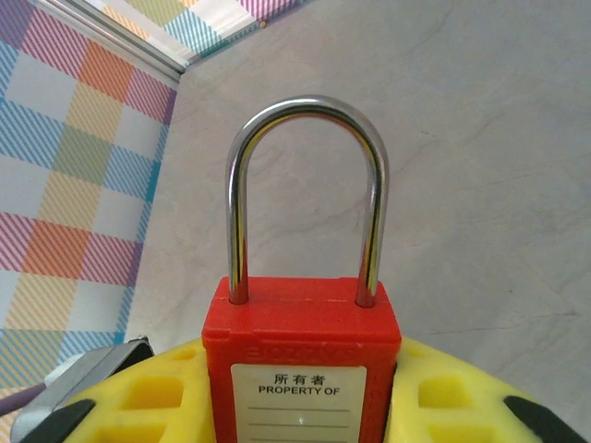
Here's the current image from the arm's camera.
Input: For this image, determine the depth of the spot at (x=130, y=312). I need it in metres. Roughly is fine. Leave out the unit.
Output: 0.63
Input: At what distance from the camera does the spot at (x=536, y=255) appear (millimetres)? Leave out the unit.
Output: 277
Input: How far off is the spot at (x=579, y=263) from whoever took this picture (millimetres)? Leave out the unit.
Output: 259
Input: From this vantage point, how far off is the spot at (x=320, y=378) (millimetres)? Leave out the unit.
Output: 73
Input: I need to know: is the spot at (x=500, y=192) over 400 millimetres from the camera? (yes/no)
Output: no
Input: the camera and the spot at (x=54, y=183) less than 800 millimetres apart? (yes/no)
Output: yes
